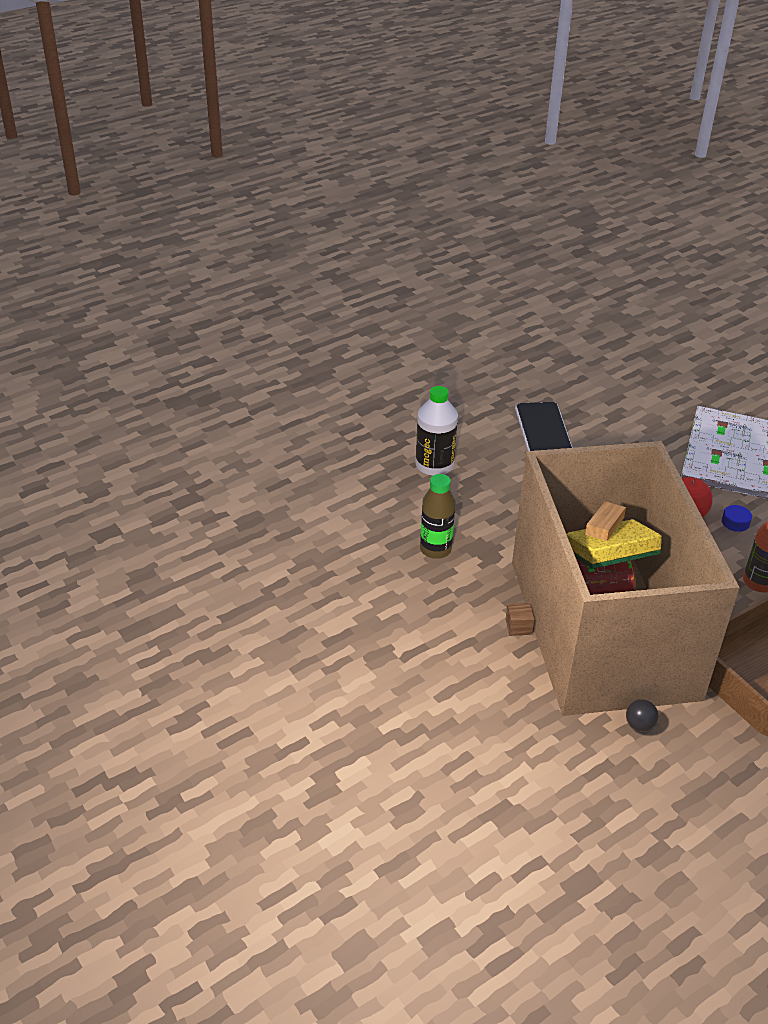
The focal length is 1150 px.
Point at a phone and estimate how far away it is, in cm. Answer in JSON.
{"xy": [542, 426], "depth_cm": 203.1}
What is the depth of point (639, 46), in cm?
350.4
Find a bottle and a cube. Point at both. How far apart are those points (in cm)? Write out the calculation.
Bottle: pixel (437, 518), depth: about 172.9 cm
Cube: pixel (519, 619), depth: about 164.4 cm
Offset in the image plane: about 18.3 cm
Depth offset = 172.9 - 164.4 = 8.5 cm
Total distance = sqrt(offset in the image plane^2 + depth offset^2) = sqrt(18.3^2 + 8.5^2) = 20.2 cm
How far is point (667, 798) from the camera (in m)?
1.459
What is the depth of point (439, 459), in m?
1.913
